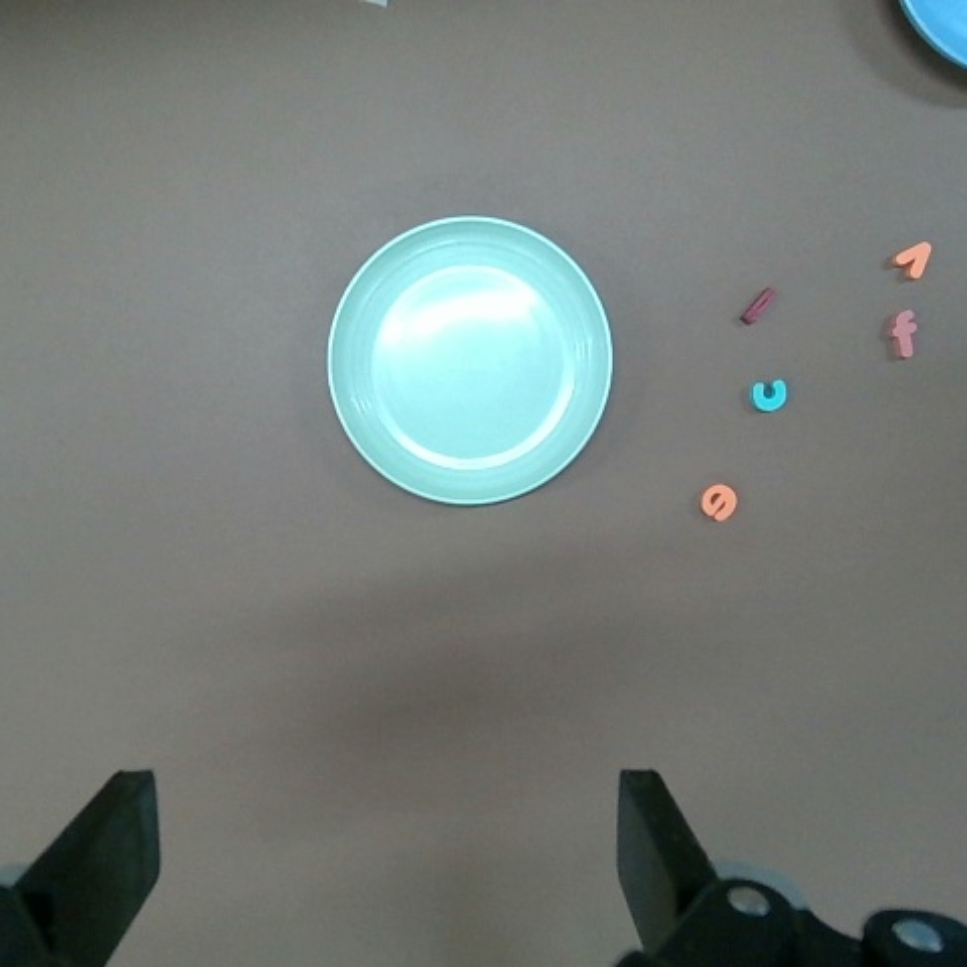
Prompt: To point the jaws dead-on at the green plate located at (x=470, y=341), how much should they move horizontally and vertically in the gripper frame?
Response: right by 32 millimetres and up by 135 millimetres

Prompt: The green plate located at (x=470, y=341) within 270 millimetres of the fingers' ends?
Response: no

